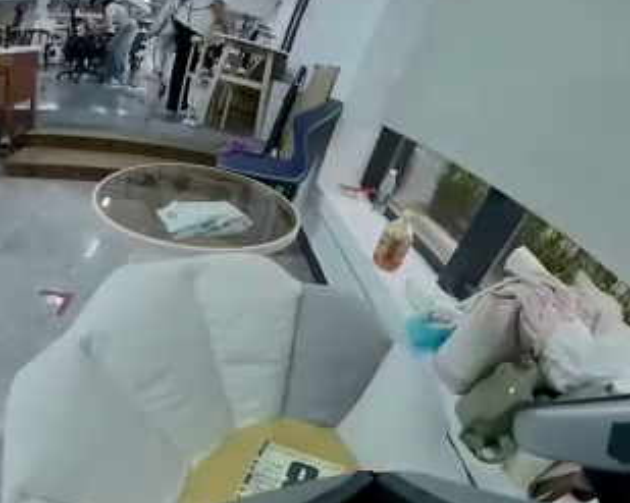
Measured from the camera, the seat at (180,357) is 523 millimetres away.
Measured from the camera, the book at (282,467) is 460 millimetres away.
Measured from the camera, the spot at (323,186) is 1624 millimetres away.
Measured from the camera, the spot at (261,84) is 2422 millimetres away.
